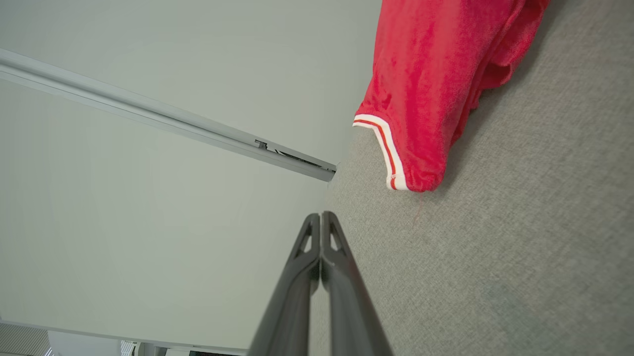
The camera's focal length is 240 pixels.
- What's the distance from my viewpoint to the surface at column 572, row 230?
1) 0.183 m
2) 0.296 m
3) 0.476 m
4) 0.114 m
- 4
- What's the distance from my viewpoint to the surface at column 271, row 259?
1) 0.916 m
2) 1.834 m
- 1
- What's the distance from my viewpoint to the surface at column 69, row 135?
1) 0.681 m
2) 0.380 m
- 1
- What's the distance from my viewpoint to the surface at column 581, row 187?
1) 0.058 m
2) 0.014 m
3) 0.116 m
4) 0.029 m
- 3
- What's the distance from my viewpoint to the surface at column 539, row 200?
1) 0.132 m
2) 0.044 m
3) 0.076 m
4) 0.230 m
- 1
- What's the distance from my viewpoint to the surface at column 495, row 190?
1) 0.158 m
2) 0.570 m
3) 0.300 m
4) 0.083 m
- 1
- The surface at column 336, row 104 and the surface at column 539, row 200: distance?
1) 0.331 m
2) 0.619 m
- 2
